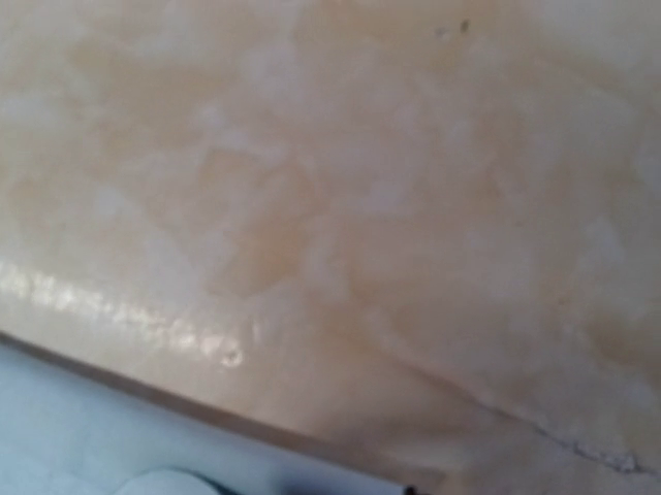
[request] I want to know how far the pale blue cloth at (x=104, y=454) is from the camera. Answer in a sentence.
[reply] I'd estimate 11.0cm.
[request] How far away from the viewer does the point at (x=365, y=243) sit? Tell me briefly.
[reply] Around 10.2cm.
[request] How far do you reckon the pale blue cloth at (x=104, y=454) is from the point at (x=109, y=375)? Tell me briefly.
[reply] About 2.0cm, straight-line.
